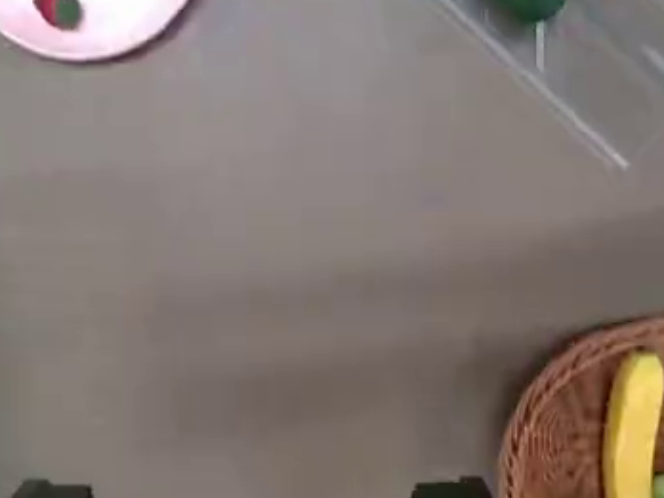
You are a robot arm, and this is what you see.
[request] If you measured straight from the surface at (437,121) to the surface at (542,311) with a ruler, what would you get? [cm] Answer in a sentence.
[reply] The vector from the surface at (437,121) to the surface at (542,311) has a length of 18.9 centimetres.
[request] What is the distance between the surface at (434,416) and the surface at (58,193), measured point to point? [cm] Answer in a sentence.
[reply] The 3D distance between the surface at (434,416) and the surface at (58,193) comes to 37.5 centimetres.
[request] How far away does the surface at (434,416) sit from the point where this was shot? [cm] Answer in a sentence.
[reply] Seen from the camera, the surface at (434,416) lies at a depth of 65.5 centimetres.
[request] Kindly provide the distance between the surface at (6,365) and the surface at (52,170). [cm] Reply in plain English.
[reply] Straight-line distance, the surface at (6,365) to the surface at (52,170): 17.5 centimetres.
